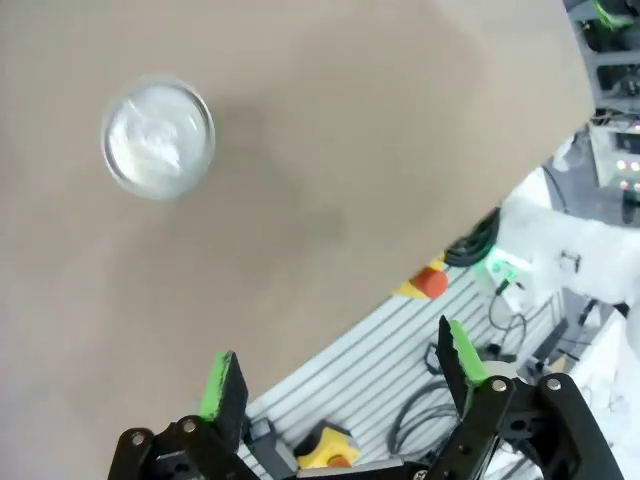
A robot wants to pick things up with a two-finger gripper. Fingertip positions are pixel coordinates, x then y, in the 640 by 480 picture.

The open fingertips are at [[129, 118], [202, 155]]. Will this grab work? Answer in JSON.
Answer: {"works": false, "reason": "too_narrow"}

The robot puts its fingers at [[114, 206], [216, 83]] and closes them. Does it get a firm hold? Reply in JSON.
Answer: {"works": true}

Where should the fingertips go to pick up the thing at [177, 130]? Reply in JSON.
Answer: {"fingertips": [[125, 200], [204, 86]]}

